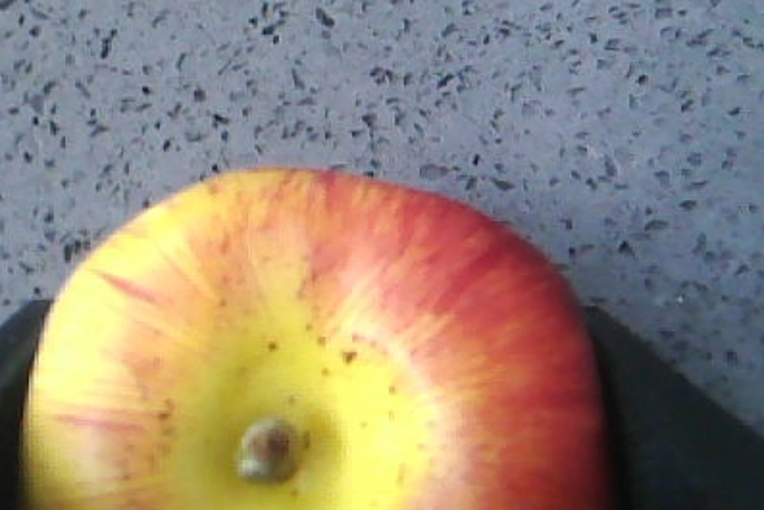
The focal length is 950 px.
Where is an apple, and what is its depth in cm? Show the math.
Pixel: (322, 418)
Opposite edges: (27, 399), (599, 399)
Size in the image = 599 - 27 = 572 px
True size: about 6.0 cm
Depth = focal length * true size / size in the image = 950 * 6.0 / 572 = 10.0 cm
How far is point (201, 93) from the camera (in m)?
0.171
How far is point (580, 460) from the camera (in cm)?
9.7
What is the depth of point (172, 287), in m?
0.103
